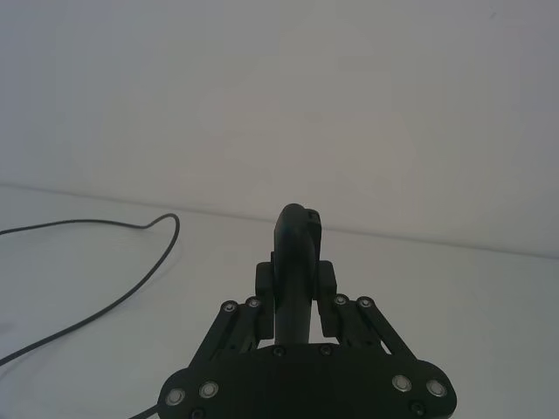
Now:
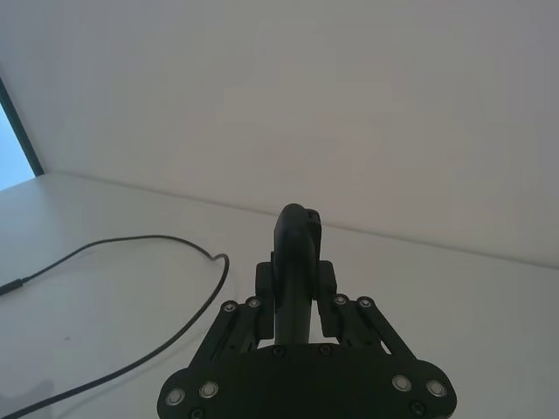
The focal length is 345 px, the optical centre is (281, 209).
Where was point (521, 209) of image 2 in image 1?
[434, 194]
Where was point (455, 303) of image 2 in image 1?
[385, 279]
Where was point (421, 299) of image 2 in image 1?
[354, 278]
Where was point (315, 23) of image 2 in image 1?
[248, 15]
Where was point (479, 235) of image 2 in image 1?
[400, 221]
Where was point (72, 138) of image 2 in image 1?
out of view
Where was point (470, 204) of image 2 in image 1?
[391, 192]
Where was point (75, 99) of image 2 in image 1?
out of view
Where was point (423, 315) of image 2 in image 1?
[357, 291]
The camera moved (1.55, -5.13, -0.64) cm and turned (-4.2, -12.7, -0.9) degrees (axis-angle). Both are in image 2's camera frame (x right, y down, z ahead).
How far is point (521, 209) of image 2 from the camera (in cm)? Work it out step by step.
Same point in image 1: (434, 194)
Lens distortion: small
Without the rotation = (434, 194) rotated by (4.2, 12.7, 0.9) degrees = (539, 168)
Shift in y = 168 - 209 = -41 px
Pixels from centre = 168 - 209 = -41 px
Depth = (focal length × move down - pixels from centre × move ahead) / shift = (345 × (-5.13) - (-41) × (-0.64)) / (-41) = (-1769.85 - 26.24) / (-41) = -1796.09 / (-41) = 43.8 cm
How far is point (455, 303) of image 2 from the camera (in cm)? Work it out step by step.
Same point in image 1: (385, 279)
Lens distortion: small
Without the rotation = (385, 279) rotated by (4.2, 12.7, 0.9) degrees = (473, 261)
Shift in y = 261 - 303 = -42 px
Pixels from centre = 261 - 209 = 52 px
Depth = (focal length × move down - pixels from centre × move ahead) / shift = (345 × (-5.13) - 52 × (-0.64)) / (-42) = (-1769.85 - (-33.28)) / (-42) = -1736.57 / (-42) = 41.3 cm
